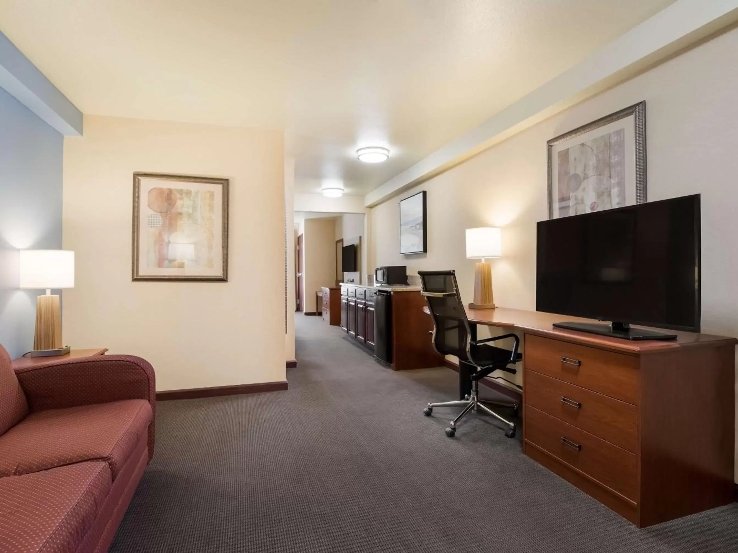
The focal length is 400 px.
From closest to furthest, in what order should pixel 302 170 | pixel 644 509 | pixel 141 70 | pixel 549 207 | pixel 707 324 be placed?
pixel 644 509
pixel 707 324
pixel 141 70
pixel 549 207
pixel 302 170

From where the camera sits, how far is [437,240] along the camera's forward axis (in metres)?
4.88

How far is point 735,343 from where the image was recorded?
6.20 ft

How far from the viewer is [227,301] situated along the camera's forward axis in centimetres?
361

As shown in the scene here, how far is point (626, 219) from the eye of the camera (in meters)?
2.02

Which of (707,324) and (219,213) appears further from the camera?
(219,213)

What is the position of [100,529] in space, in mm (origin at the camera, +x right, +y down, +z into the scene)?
(-887, 834, 1318)

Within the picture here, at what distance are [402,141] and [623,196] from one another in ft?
7.39

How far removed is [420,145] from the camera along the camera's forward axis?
4315mm

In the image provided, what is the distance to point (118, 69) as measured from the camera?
2.56 meters

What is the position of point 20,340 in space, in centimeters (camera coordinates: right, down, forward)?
(-229, 42, 262)

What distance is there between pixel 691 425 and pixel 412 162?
3910 millimetres

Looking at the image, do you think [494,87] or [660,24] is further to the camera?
[494,87]

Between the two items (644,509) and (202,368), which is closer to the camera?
(644,509)

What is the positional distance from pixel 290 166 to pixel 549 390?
3694 millimetres

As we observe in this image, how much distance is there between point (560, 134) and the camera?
9.73 ft

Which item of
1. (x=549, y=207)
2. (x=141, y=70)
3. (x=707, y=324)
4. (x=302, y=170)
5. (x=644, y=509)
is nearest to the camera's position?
(x=644, y=509)

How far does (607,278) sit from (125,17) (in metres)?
2.82

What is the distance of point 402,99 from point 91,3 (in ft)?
6.49

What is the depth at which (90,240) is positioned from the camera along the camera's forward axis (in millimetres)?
3292

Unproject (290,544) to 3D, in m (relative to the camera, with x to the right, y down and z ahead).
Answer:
(-0.32, 1.08, 1.62)

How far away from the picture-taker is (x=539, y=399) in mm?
2315

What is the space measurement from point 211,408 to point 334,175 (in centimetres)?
347
